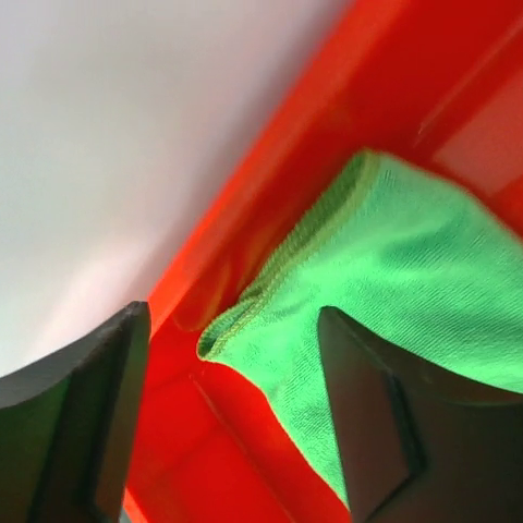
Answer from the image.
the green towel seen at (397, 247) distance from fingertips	7 cm
